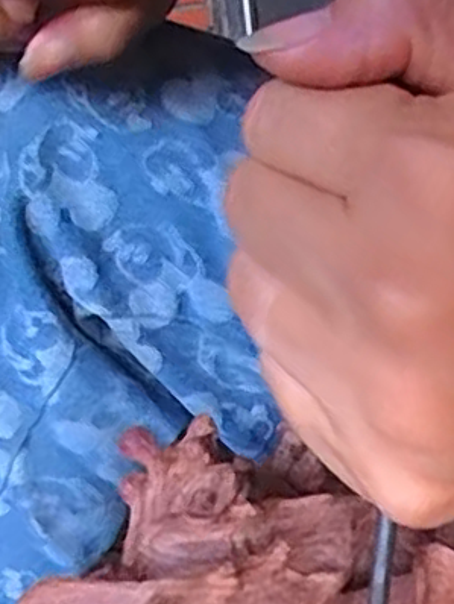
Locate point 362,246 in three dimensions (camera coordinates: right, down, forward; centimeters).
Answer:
(2.1, -0.9, 13.6)

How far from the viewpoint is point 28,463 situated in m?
0.374

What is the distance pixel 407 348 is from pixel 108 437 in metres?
0.252

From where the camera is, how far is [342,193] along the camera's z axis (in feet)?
0.478

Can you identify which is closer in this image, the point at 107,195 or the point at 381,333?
the point at 381,333

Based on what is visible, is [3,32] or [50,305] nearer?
[3,32]

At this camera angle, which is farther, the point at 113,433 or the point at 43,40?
the point at 113,433

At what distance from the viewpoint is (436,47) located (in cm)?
14.3

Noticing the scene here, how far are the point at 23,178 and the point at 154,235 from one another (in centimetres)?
5.4

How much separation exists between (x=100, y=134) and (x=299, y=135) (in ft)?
0.604

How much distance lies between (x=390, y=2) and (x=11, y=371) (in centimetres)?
25.1

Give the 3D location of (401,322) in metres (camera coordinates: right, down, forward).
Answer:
(0.026, 0.003, 0.131)

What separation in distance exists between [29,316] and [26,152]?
6.5 centimetres

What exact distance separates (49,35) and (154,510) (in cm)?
14.3

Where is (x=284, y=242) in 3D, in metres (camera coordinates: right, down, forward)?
(0.010, -0.011, 0.152)

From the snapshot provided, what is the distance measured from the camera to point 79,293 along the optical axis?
1.103ft

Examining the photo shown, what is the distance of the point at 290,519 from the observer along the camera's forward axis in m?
0.223

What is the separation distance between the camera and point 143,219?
13.00 inches

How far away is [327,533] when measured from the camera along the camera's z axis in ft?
0.726

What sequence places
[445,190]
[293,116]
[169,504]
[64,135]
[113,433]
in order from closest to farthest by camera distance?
[445,190], [293,116], [169,504], [64,135], [113,433]

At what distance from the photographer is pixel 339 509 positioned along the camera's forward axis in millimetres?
225

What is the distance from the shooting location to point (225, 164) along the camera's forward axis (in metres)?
0.321

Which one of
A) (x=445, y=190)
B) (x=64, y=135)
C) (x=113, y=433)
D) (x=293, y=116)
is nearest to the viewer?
(x=445, y=190)
